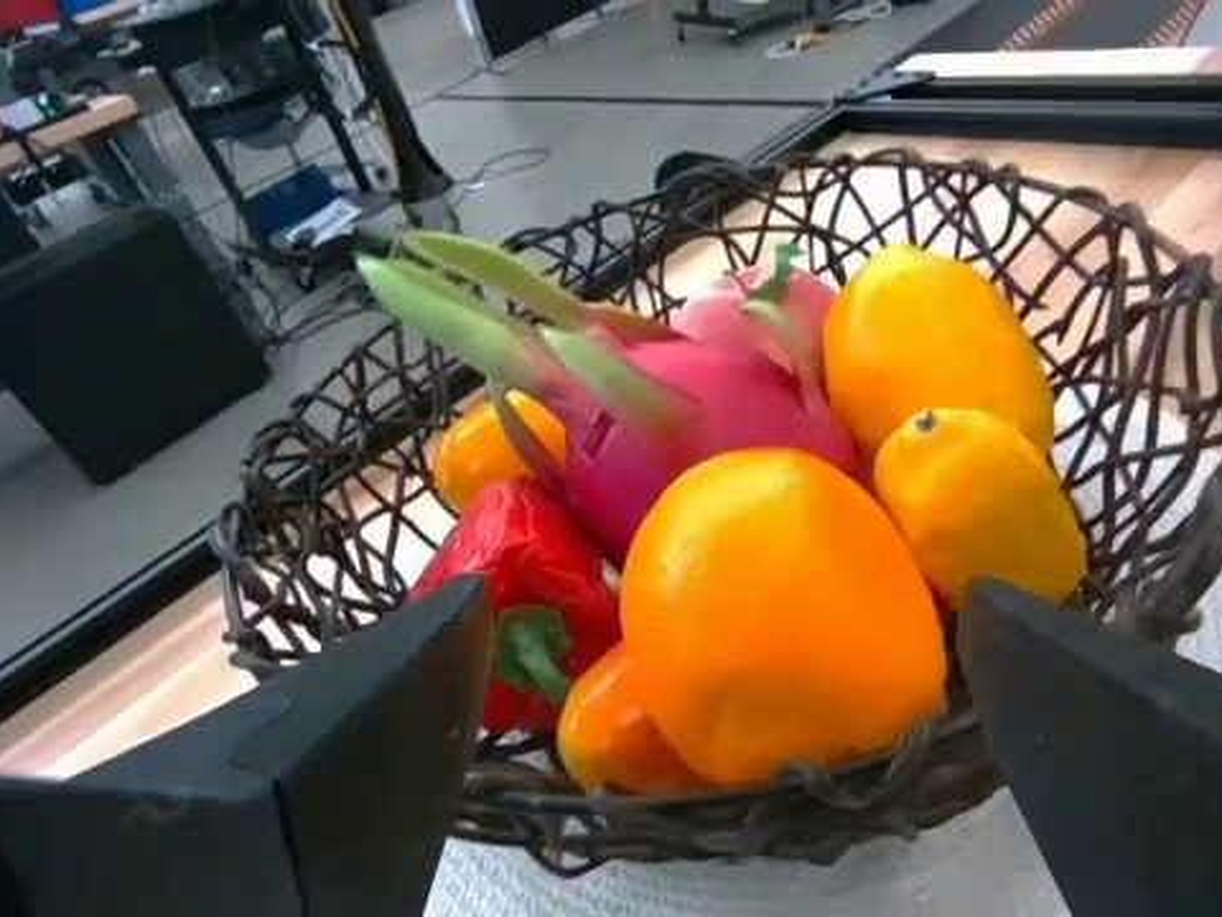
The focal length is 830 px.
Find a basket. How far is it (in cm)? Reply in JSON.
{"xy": [327, 536], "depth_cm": 31.1}
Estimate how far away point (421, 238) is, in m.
0.272
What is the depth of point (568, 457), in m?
0.281
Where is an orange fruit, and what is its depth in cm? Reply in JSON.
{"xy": [927, 345], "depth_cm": 27.8}
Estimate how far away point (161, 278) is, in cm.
255.2
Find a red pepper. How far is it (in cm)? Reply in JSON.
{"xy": [512, 543], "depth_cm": 25.9}
